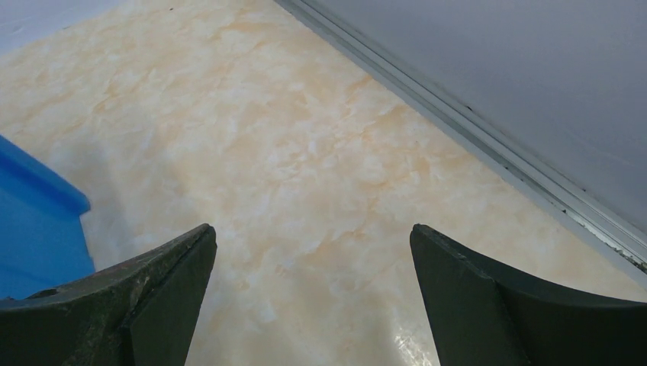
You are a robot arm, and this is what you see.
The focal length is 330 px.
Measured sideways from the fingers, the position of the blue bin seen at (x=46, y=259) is 17 centimeters to the left.
